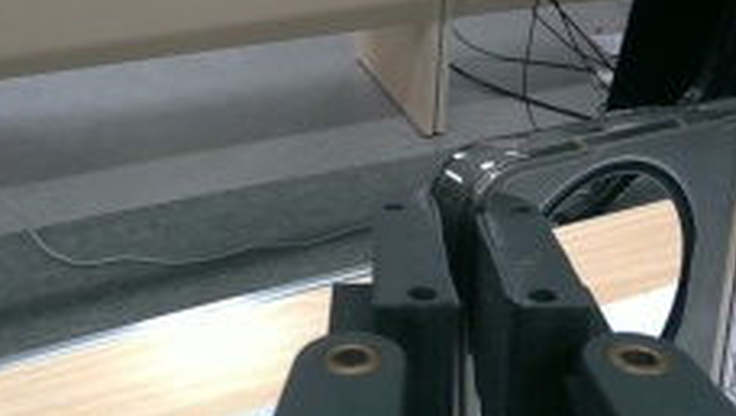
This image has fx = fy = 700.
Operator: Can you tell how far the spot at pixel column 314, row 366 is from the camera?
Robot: 3 inches
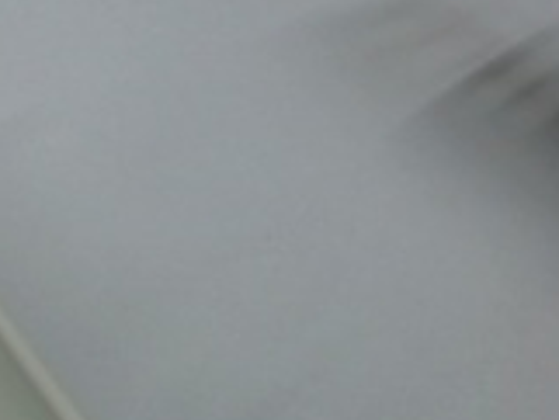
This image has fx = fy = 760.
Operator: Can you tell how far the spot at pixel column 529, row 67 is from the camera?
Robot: 15 inches
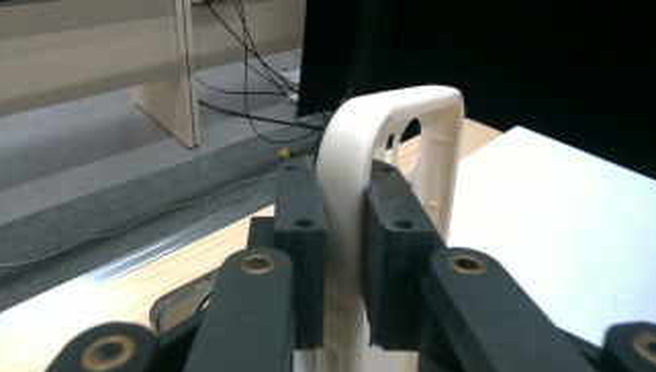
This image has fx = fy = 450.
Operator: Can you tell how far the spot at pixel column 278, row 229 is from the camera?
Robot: 3 inches
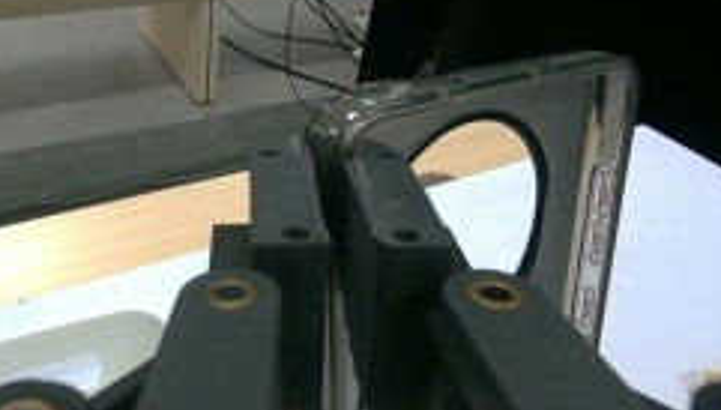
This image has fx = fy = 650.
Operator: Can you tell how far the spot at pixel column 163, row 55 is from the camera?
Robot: 81 inches
